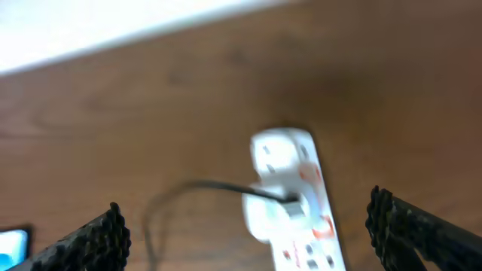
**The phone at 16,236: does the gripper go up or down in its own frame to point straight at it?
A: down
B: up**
A

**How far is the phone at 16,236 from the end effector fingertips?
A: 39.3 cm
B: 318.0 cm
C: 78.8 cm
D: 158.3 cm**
A

